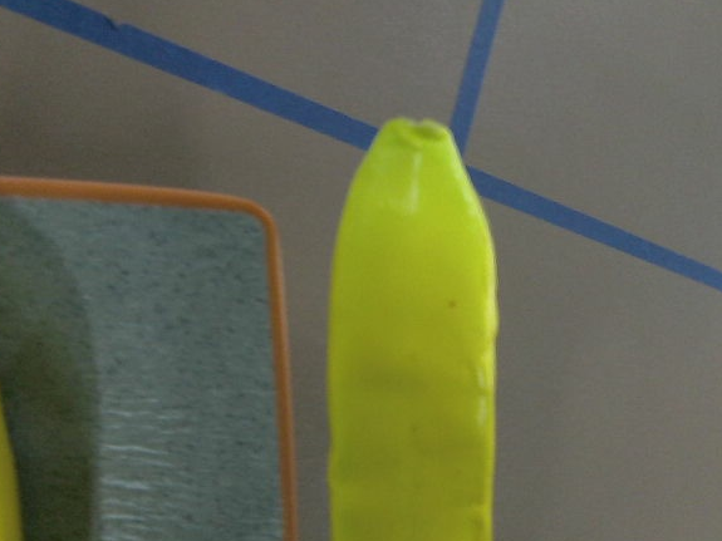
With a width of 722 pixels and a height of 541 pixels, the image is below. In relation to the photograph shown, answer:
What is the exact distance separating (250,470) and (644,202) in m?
0.234

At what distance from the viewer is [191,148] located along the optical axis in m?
0.202

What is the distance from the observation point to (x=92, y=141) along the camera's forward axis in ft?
0.621

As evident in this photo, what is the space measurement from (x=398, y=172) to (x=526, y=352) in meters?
0.184

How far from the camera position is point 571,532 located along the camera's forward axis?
0.950 ft

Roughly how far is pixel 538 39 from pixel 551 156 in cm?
5.1

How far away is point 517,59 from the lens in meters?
0.253

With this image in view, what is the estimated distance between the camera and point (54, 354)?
144 millimetres

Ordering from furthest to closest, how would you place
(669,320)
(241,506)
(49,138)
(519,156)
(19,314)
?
(669,320) > (519,156) > (49,138) > (241,506) > (19,314)

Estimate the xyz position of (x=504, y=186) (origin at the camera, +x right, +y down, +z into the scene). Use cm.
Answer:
(6.3, -3.7, 25.6)

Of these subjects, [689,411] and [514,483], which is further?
[689,411]

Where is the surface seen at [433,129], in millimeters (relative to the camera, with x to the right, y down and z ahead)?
(14, -26, 108)

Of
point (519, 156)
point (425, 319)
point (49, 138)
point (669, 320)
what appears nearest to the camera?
point (425, 319)

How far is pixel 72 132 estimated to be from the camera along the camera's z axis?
187 mm

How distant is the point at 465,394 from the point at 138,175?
139mm

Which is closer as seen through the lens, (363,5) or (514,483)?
(363,5)

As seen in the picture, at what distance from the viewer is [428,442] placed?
0.358ft

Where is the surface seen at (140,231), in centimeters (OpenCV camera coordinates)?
(-5.4, -0.9, 14.1)

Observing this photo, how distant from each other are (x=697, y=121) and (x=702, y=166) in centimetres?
2.4

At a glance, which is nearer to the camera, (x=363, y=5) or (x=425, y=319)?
(x=425, y=319)

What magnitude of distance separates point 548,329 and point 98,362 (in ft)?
0.652

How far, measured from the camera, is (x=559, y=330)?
0.905 ft

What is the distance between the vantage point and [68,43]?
0.184 meters
